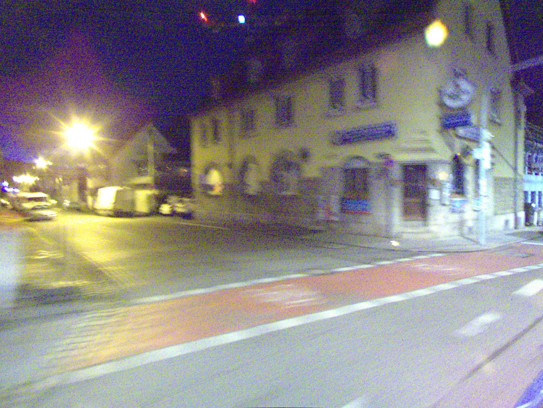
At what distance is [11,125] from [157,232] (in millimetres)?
7479

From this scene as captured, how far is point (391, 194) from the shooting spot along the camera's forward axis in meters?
12.0

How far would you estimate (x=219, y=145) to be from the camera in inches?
862

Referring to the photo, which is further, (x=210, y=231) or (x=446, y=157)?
(x=210, y=231)

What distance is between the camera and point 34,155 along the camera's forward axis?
27.7 ft

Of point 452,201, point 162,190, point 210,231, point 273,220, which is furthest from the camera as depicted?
point 162,190

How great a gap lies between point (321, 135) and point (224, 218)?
9332 mm

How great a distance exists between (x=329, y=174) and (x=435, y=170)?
4.23 meters

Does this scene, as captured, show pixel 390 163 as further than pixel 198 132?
No

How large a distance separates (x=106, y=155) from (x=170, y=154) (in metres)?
8.15

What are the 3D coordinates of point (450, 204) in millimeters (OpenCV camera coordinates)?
(6726, 28, 12373)

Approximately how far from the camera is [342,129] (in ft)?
44.6

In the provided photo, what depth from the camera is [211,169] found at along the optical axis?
919 inches

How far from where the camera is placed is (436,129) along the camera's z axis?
38.2 feet

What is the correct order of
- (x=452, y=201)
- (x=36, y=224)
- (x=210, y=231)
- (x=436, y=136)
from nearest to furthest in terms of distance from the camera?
(x=436, y=136) → (x=452, y=201) → (x=210, y=231) → (x=36, y=224)

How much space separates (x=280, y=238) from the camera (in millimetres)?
12543

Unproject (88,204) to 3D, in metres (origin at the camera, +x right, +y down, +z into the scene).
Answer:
(-30.47, 0.07, 57.33)

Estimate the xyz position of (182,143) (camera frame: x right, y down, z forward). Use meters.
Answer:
(-15.66, -10.29, 60.23)

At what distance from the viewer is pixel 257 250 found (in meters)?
9.96

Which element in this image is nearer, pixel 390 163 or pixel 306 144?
pixel 390 163

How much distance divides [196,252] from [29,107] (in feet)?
17.4

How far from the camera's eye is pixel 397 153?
12.0m

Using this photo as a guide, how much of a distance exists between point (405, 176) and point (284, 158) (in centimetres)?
593
